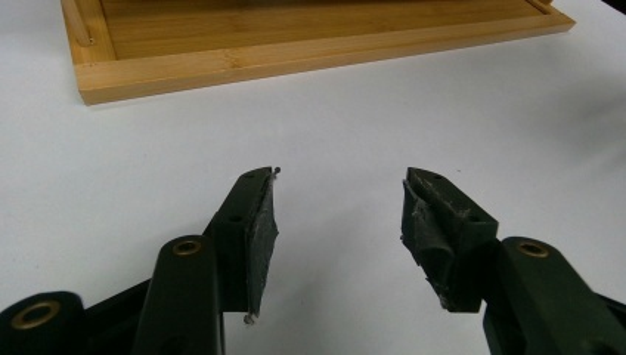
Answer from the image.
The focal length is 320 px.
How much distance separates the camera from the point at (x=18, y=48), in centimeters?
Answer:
17.3
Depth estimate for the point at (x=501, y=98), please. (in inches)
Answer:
9.8
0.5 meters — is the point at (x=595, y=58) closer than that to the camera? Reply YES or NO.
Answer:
YES.
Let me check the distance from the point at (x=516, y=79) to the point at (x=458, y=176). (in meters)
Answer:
0.145
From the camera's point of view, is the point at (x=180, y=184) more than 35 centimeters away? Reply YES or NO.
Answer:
NO.
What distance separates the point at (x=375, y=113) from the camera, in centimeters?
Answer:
20.7
